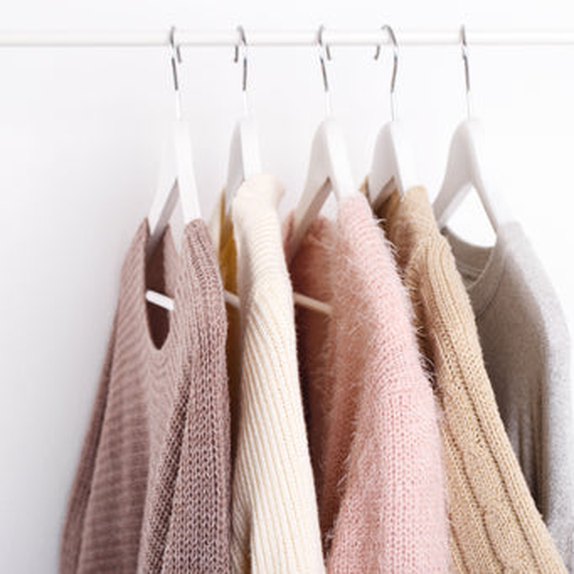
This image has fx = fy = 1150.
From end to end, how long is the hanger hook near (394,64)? 3.5 inches
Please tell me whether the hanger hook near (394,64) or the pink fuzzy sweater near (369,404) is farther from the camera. the hanger hook
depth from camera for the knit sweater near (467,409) 36.1 inches
